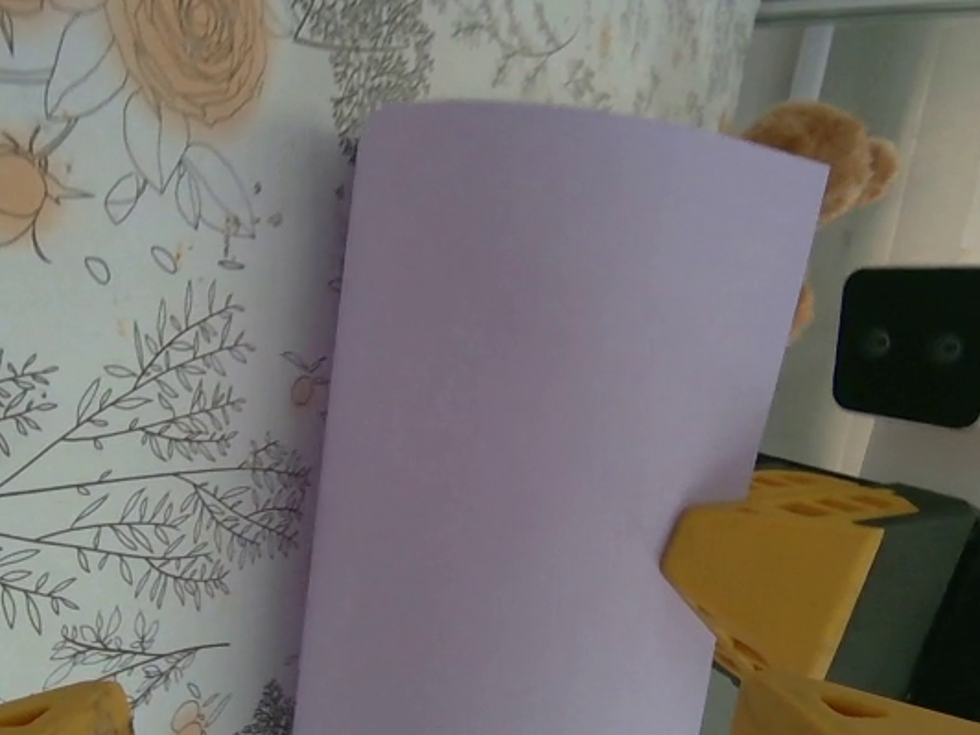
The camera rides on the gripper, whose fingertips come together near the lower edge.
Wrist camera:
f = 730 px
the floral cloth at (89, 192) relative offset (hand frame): 6.1 centimetres left; 5.7 centimetres up; 6.5 centimetres forward
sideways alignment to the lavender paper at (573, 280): 2.7 centimetres right
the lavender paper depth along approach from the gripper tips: 6.7 centimetres
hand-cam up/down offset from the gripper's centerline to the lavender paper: 4.1 centimetres up
